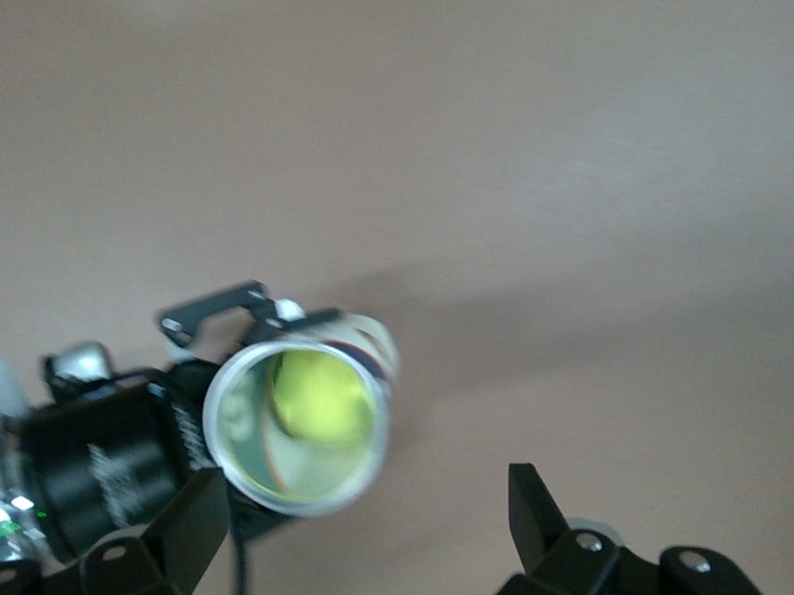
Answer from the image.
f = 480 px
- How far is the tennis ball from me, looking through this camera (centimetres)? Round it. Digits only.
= 23
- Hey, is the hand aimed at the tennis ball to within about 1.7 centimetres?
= No
